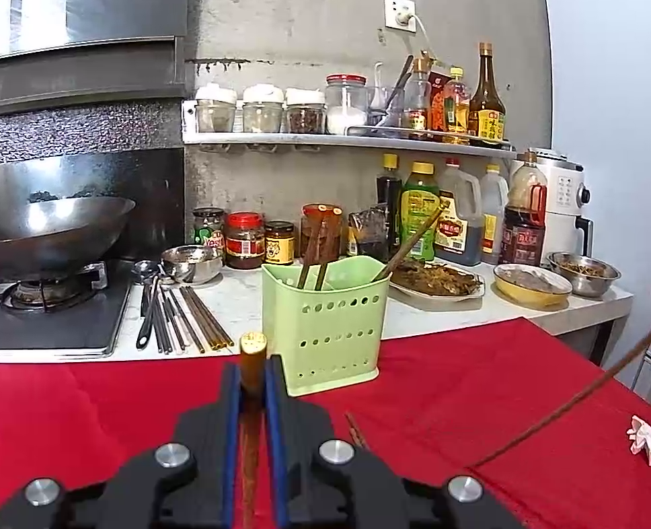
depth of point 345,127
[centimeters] 82.5 centimeters
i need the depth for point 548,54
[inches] 42.5 inches
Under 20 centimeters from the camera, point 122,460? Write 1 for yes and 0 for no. 0
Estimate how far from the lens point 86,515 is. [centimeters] 5.5 centimeters
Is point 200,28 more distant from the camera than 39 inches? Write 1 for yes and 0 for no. 0
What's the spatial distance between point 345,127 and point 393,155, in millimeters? 179 millimeters
